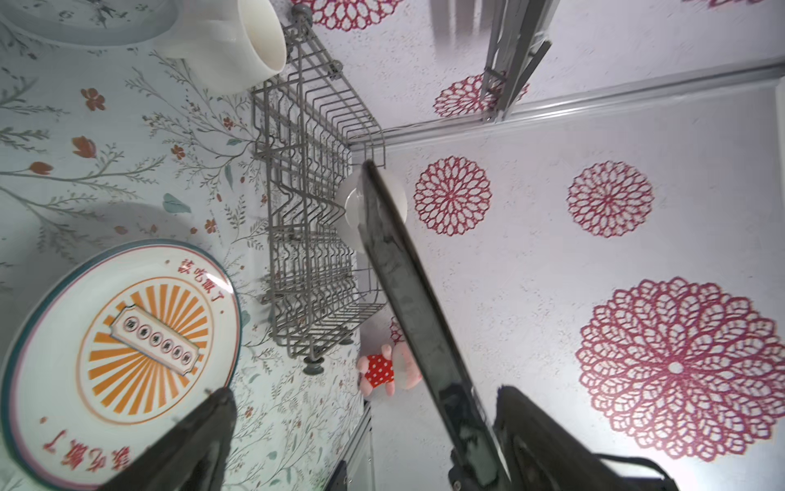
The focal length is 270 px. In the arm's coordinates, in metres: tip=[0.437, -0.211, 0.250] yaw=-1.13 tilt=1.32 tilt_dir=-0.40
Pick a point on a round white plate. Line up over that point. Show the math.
Round white plate: pixel (126, 346)
Going straight down, the gripper lands at: (10, 360)
Offset right in the image ≈ 0.050 m
Offset up in the image ≈ 0.004 m
Image right, in the arm's axes = (cos(yaw), sin(yaw)) = (cos(-1.13), sin(-1.13)) = (0.427, -0.904)
Image up, in the arm's axes = (-sin(yaw), cos(yaw)) = (0.904, 0.427)
Move = offset right × image right + offset up × image up = 0.050 × (0.427, -0.904) + 0.004 × (0.904, 0.427) = (0.025, -0.043) m
Goal = tip + move = (0.437, -0.211) + (0.025, -0.043) = (0.462, -0.254) m
Length of the move = √(0.025² + (-0.043)²) = 0.050 m
Lined up already (within 0.02 m)? 0.050 ≥ 0.02, so no
